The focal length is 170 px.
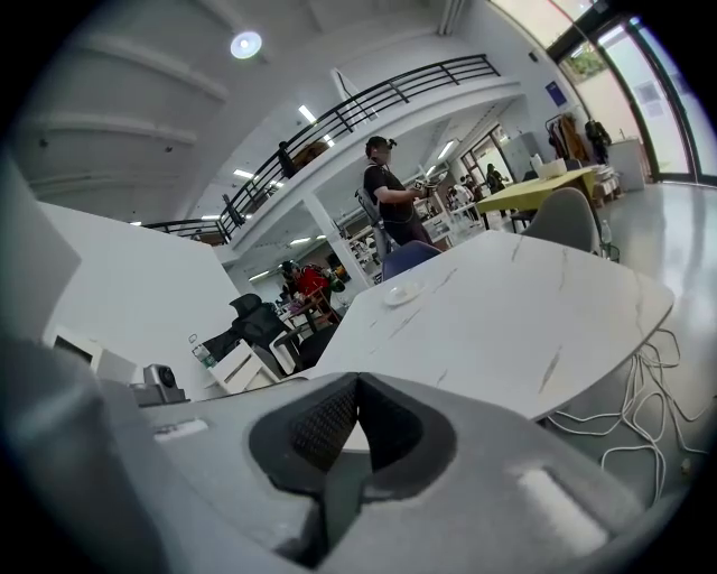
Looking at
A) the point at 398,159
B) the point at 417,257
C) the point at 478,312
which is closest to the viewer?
the point at 478,312

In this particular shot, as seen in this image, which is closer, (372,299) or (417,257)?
(372,299)

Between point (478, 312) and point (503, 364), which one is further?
point (478, 312)

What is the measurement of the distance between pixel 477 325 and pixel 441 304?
12.0 centimetres

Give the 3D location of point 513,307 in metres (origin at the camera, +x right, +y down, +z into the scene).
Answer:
(0.253, 0.033, 0.221)

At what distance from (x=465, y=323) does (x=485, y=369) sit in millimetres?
106

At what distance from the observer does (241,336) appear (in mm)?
1105

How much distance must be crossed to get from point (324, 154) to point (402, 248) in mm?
2733

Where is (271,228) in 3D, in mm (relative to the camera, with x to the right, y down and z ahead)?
(-1909, -1291, 3324)

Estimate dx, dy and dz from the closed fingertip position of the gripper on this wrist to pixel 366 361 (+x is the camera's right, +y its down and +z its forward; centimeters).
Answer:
(2.2, 9.7, 22.1)

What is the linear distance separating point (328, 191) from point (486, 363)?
3990 millimetres

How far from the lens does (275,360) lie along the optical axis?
116.2cm

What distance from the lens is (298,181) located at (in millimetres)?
2721

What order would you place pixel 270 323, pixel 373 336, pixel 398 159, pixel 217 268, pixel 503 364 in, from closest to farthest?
pixel 503 364 < pixel 373 336 < pixel 270 323 < pixel 217 268 < pixel 398 159

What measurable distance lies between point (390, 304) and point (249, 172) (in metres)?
7.108

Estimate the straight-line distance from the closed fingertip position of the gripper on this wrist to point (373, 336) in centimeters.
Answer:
30.4

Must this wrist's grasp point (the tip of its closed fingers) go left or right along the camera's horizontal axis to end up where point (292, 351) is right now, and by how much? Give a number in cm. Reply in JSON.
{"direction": "left", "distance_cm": 44.1}

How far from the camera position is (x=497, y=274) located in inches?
12.68

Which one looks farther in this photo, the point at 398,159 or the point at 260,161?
the point at 260,161

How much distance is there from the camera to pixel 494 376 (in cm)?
15.6

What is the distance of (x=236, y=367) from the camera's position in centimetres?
91.1

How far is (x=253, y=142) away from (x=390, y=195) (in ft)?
17.923

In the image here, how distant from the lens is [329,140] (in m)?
2.697

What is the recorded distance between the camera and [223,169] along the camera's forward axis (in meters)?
3.759

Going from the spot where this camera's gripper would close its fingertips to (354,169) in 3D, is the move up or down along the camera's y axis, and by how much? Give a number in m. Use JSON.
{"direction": "up", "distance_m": 2.415}

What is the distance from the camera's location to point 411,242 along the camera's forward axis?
1.029 metres

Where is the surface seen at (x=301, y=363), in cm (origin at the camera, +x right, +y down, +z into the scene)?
(-40.5, 53.5, 109.6)
